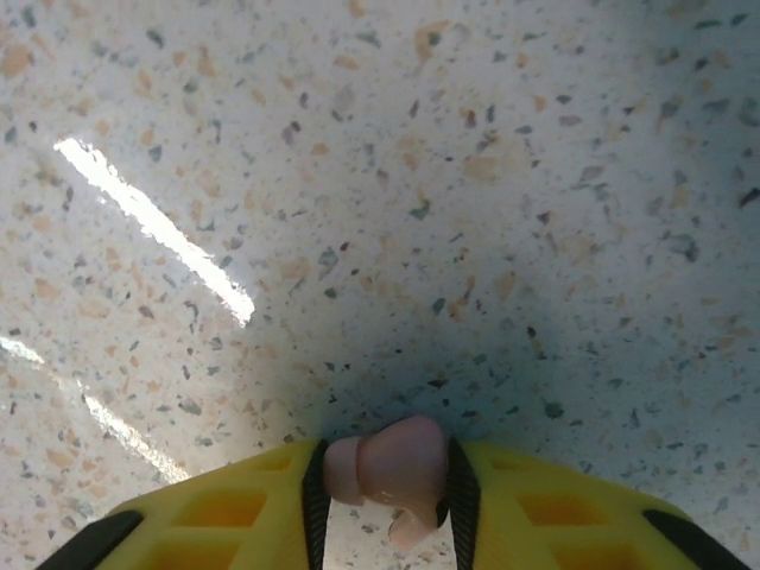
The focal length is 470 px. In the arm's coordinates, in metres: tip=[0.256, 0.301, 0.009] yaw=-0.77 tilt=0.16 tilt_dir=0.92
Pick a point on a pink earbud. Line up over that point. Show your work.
Pink earbud: at (394, 468)
Where the gripper would land: (388, 462)
Offset right in the picture ≈ 0.002 m
Offset up in the picture ≈ 0.006 m
Picture right, in the arm's axes = (cos(yaw), sin(yaw)) = (cos(-0.77), sin(-0.77)) = (0.718, -0.696)
Picture up, in the arm's axes = (-sin(yaw), cos(yaw)) = (0.696, 0.718)
Move = offset right · picture right + offset up · picture up = 0.002 · (0.718, -0.696) + 0.006 · (0.696, 0.718) = (0.006, 0.003) m
Target = tip + move = (0.256, 0.301) + (0.006, 0.003) = (0.262, 0.304) m
Distance to move = √(0.006² + 0.003²) = 0.007 m
Lined up before moving (within 0.02 m)? 0.007 < 0.02, so yes
